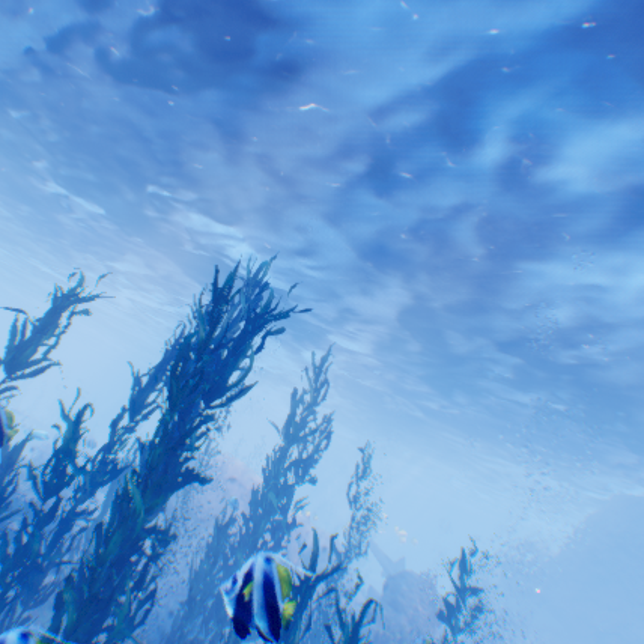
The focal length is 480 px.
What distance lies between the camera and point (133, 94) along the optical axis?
1157 centimetres

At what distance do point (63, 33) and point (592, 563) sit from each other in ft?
118

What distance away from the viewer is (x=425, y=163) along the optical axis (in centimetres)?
1045

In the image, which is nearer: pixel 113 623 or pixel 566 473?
pixel 113 623

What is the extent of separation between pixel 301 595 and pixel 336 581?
6.00 metres

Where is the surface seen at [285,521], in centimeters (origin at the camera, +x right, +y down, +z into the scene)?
(-98, 490, 1211)

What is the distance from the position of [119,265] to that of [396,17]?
23.2 metres

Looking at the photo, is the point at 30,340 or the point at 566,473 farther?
the point at 566,473

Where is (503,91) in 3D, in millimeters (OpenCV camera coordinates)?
(2973, -3872, 8221)

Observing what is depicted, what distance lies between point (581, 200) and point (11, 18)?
13374 mm

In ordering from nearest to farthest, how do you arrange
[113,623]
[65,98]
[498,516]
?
[113,623], [65,98], [498,516]

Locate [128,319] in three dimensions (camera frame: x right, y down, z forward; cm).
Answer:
(-1776, -27, 4231)

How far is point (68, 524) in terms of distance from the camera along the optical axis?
8.08 meters

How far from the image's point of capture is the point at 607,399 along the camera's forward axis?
62.1 ft

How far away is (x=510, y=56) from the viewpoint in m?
7.61

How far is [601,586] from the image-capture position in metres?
29.9

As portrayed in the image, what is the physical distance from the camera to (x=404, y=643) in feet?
53.2

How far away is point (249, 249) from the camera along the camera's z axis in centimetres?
1794

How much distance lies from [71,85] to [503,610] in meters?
35.9

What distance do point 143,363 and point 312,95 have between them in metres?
70.4

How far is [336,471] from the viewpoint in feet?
204

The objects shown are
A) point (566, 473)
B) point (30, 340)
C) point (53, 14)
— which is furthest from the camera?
point (566, 473)

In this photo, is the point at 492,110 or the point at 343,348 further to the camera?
the point at 343,348
